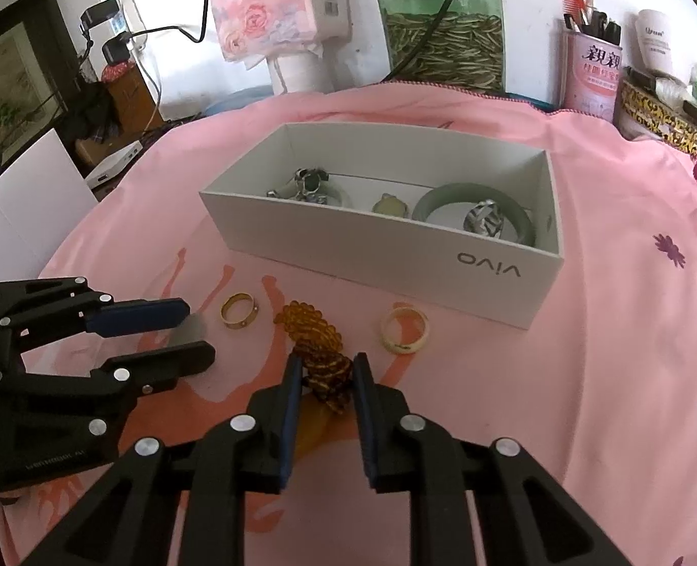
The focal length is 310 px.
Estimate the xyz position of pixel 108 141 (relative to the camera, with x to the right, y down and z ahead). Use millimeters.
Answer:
(-1813, -1110, 1677)

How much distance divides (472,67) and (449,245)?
0.702 ft

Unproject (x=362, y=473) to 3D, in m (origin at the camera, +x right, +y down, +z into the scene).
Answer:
(0.007, 0.072, 0.102)

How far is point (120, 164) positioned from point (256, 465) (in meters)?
0.548

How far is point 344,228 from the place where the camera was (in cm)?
13.3

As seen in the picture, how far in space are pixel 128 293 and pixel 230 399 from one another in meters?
0.132

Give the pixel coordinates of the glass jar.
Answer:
(440, 31)

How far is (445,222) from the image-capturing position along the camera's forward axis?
0.580ft

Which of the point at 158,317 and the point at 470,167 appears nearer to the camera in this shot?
the point at 158,317

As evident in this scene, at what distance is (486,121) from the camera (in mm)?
236

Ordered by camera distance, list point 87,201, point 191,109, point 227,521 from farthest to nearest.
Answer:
point 191,109, point 87,201, point 227,521

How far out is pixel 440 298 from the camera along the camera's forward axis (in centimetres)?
14.0

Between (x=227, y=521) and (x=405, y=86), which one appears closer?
(x=227, y=521)

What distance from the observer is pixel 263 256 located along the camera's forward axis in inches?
7.25

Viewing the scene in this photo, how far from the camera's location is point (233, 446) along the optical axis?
66 millimetres

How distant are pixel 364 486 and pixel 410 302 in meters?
0.086

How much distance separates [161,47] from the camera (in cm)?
38.3

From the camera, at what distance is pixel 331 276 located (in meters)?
0.167
